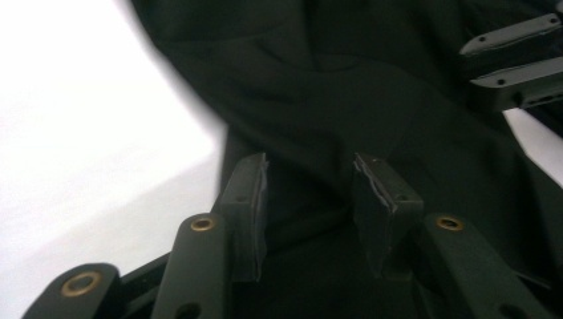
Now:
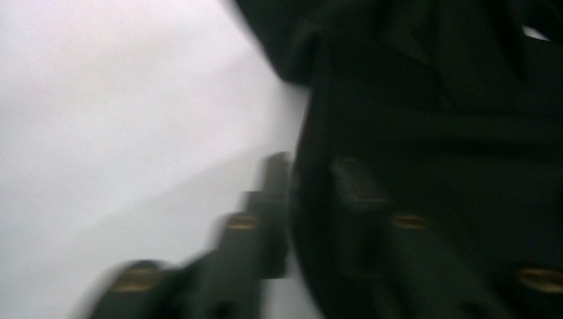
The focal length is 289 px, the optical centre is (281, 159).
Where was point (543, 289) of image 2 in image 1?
on the gripper
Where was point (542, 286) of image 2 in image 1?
on the gripper
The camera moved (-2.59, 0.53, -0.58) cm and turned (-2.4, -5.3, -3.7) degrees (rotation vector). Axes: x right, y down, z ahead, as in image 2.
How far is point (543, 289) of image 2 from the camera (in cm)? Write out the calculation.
In image 1: it moves with the camera, so can't triangulate
Depth by eye ≈ 5.2 cm
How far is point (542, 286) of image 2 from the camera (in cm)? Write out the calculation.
In image 1: it moves with the camera, so can't triangulate
Depth by eye ≈ 5.2 cm
